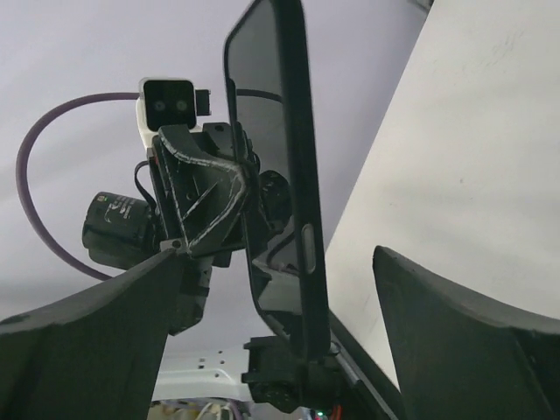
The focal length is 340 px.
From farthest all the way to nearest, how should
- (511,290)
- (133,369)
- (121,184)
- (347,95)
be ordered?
(347,95) > (121,184) > (511,290) > (133,369)

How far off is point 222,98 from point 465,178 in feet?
1.608

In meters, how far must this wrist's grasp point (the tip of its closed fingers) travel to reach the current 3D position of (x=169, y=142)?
0.137

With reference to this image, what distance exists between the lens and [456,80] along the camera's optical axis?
0.534 meters

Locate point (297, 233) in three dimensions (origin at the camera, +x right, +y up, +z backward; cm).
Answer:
(0.6, -0.7, -12.5)

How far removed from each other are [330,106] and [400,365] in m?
0.715

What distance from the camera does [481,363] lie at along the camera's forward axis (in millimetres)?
69

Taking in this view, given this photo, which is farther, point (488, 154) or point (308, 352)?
point (488, 154)

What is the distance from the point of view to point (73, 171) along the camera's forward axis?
689 millimetres

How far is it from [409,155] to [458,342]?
0.545m

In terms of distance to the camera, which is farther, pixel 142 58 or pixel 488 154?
pixel 142 58

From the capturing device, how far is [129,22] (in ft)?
2.126

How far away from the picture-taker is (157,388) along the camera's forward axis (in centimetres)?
45.6

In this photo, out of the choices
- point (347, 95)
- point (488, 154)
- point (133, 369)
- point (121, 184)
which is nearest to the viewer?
point (133, 369)

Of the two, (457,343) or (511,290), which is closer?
(457,343)

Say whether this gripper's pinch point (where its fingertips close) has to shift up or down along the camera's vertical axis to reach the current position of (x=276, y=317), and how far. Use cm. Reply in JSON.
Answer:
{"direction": "down", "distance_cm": 3.2}

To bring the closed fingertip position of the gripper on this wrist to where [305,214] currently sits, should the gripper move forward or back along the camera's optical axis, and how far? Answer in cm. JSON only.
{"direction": "back", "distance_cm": 2.6}

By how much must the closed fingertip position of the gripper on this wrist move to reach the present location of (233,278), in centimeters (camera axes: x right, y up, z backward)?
(-10.8, -12.9, -63.3)

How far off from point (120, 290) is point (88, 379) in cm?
2.4

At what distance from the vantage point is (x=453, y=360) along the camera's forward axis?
0.080m

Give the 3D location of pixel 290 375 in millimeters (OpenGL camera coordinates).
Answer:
(13, -213, -450)

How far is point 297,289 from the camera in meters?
0.132

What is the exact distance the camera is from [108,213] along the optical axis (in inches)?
11.66

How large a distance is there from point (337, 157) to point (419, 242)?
36.3cm

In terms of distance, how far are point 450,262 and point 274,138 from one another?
35.7 cm

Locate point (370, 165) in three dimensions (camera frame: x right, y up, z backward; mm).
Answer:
(183, 100, -696)

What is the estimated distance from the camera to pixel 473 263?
380 millimetres
